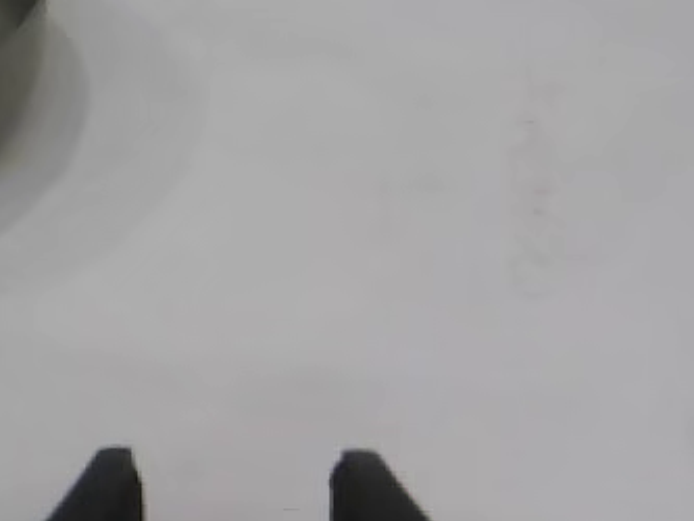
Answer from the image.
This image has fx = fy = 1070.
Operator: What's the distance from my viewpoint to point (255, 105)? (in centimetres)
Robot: 38.1 cm
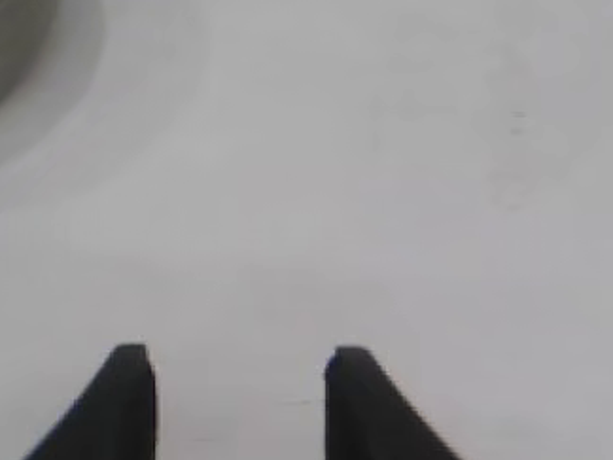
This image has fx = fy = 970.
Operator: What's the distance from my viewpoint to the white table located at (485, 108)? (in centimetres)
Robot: 35.5 cm
